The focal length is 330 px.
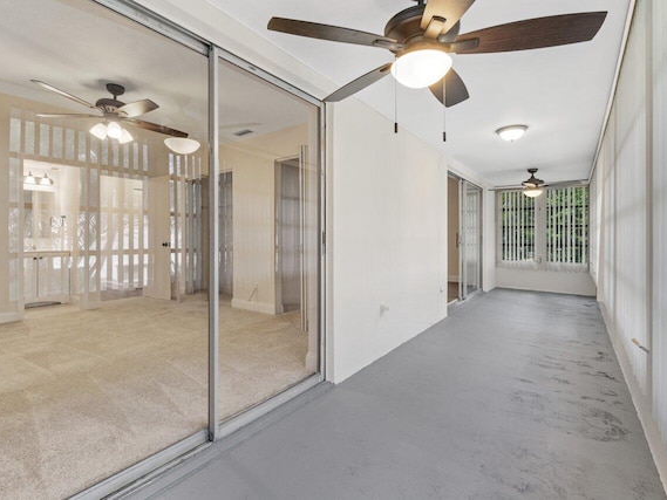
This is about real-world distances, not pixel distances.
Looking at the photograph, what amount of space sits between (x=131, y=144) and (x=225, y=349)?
2241 millimetres

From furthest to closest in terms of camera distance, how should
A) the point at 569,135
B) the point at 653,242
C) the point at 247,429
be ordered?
1. the point at 569,135
2. the point at 247,429
3. the point at 653,242

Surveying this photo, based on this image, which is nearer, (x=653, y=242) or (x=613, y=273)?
(x=653, y=242)

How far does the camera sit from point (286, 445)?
82.3 inches

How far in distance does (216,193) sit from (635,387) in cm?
341

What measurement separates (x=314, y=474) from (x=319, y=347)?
1303mm

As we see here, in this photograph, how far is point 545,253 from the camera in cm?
822

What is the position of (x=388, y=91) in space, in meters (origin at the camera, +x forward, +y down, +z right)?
(3.16, -1.51, 0.52)

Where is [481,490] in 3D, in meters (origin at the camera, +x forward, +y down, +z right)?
(1.71, 1.24, 0.76)

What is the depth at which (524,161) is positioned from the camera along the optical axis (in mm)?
5992

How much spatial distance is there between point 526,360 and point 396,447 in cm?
226

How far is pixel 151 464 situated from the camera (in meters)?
1.85

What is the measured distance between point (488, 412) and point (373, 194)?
7.35ft

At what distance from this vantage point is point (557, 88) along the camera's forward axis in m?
3.12

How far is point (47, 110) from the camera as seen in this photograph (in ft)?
8.48

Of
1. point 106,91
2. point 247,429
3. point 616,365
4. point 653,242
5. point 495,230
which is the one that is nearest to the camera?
point 653,242

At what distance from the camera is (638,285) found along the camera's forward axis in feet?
7.33

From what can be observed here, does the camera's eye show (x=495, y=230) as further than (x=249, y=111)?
Yes

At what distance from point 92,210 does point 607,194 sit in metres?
5.84

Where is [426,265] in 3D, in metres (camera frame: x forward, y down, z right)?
(4.85, 0.22, 1.35)

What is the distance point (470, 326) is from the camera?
4986 mm

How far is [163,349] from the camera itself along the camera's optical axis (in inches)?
128

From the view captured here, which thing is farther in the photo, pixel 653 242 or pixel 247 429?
pixel 247 429
